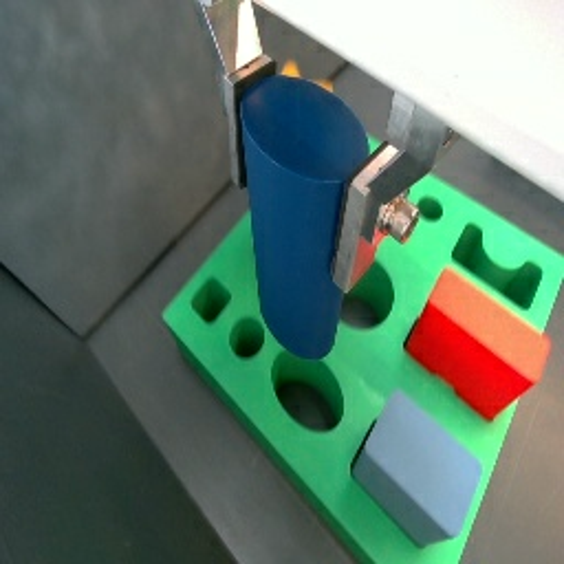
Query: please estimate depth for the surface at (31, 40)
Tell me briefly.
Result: From where the picture was taken, the surface at (31, 40) is about 28.8 cm away.
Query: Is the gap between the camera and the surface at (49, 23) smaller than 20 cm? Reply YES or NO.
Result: NO
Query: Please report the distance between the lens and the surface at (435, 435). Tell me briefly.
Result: The surface at (435, 435) sits 17.4 cm from the camera.
